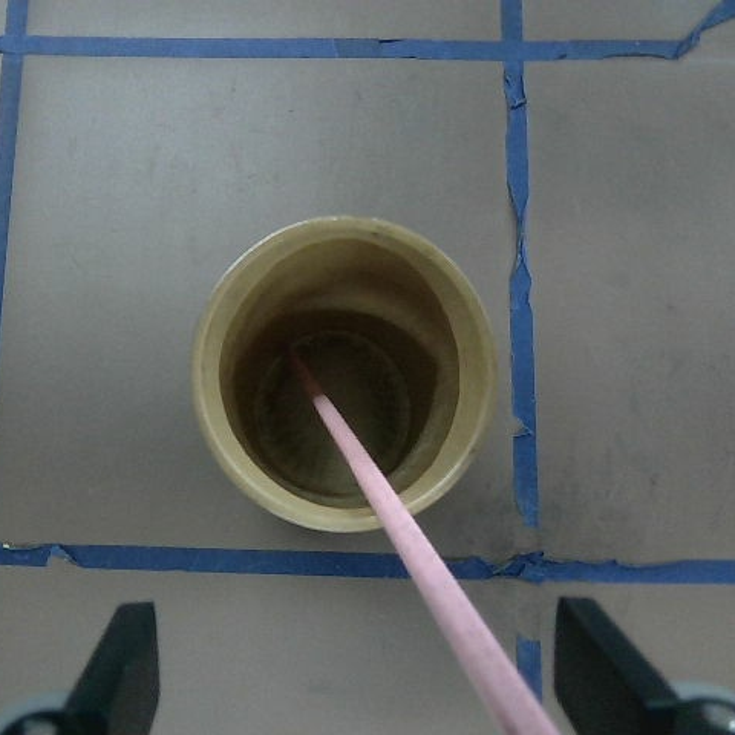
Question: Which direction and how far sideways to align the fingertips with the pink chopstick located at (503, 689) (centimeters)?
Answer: Should be 2.2 cm to the right.

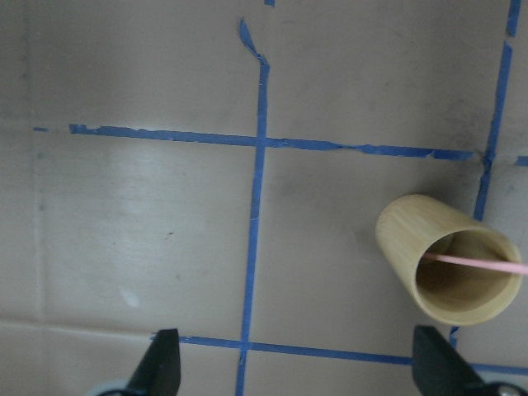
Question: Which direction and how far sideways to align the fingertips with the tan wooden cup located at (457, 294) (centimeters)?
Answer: Should be 15.4 cm to the right.

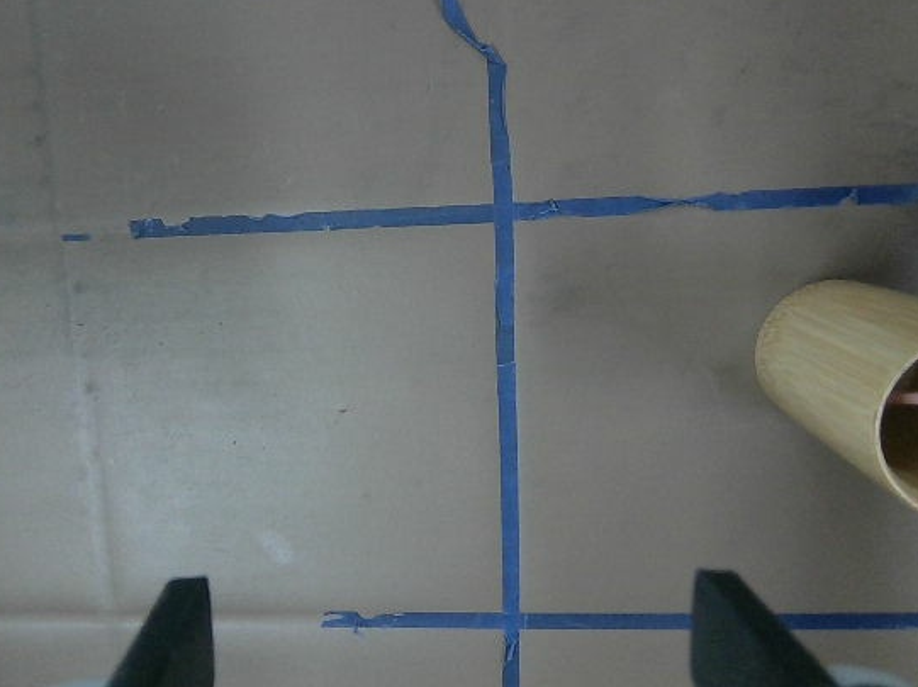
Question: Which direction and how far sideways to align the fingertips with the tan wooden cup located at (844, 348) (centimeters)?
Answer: Should be 18.1 cm to the right.

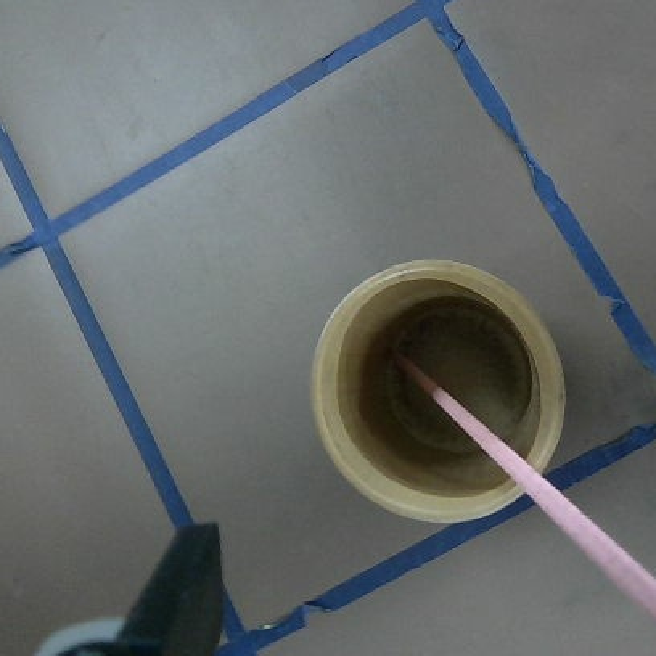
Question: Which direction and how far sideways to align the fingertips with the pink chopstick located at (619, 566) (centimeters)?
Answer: Should be 4.4 cm to the right.

